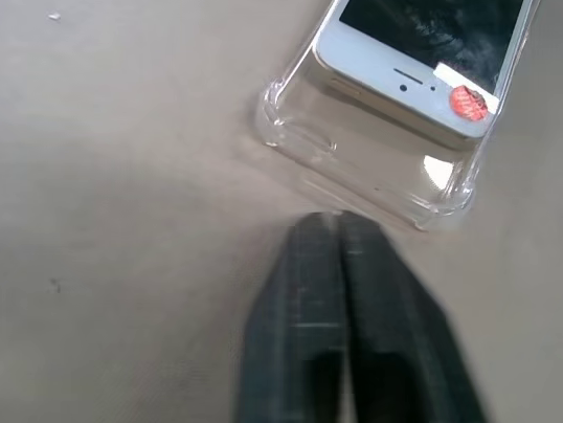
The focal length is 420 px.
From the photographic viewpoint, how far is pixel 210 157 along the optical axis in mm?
118

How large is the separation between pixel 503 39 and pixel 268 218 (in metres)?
0.090

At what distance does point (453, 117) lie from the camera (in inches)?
4.41

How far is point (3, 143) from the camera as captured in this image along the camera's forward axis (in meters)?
0.113

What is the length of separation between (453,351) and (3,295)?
0.311ft

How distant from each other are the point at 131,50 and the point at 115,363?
3.19 inches

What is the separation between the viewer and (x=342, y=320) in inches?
2.52

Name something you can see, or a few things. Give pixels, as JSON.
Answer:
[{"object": "clear plastic phone case", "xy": [363, 161]}]

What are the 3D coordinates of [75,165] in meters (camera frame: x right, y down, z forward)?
(-0.056, -0.012, 0.113)

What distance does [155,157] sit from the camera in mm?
116

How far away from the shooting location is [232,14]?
12.3cm

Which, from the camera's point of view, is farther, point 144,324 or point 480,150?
point 480,150

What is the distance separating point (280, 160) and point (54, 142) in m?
0.063

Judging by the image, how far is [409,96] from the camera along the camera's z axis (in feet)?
0.367

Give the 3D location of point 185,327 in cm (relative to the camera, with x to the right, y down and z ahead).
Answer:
(-2.2, 2.7, 9.6)

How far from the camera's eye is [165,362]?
92 millimetres
